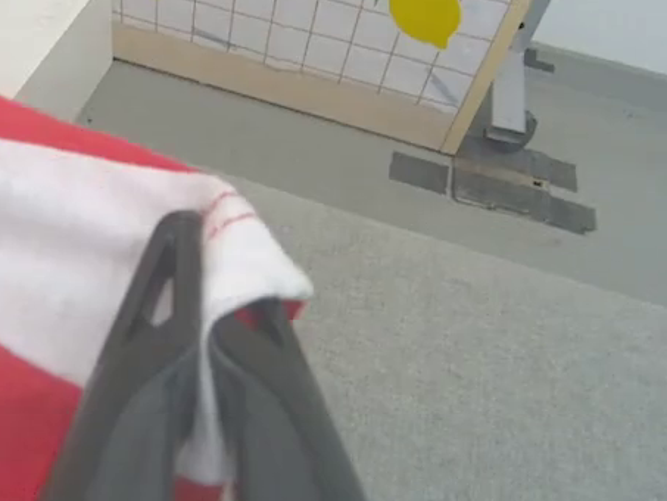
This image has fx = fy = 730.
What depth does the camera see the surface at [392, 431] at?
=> 13.1 inches
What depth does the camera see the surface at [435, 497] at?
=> 12.6 inches
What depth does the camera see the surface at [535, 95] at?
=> 42.1 inches
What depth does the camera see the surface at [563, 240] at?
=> 36.9 inches
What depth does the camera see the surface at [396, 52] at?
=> 33.9 inches
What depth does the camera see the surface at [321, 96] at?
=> 36.8 inches
